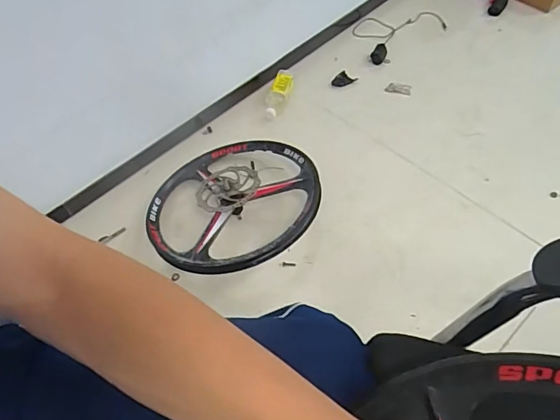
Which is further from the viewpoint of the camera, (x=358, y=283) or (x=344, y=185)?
(x=344, y=185)

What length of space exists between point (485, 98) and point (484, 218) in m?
0.51

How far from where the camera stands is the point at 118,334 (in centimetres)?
26.4

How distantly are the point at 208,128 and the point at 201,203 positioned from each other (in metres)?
0.36

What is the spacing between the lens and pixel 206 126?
4.334 feet

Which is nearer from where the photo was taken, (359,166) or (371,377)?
(371,377)

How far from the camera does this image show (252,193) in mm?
1045

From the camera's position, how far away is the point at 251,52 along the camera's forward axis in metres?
1.32

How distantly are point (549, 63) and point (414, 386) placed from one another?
1.36 metres

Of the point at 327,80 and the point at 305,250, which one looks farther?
the point at 327,80

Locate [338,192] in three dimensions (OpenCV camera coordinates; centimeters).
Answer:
(15.7, -4.7, 124.1)

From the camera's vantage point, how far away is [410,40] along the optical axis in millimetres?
1552

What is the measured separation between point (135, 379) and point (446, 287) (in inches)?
35.67

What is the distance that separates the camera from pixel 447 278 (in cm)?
104.1

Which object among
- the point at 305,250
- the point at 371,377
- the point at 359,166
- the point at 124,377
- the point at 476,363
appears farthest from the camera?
the point at 359,166

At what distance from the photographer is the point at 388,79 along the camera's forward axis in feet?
4.55

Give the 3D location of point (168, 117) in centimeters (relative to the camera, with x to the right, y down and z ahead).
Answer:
(-28.1, -23.3, 114.3)

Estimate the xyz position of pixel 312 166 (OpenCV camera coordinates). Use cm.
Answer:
(7.7, -10.4, 108.9)

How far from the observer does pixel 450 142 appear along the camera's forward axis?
1203 mm

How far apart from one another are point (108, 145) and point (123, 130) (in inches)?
2.15

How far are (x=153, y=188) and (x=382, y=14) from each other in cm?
98.9

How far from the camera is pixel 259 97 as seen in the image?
1323mm

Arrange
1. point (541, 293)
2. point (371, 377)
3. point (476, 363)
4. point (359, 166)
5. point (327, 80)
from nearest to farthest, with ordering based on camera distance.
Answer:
point (541, 293), point (476, 363), point (371, 377), point (359, 166), point (327, 80)
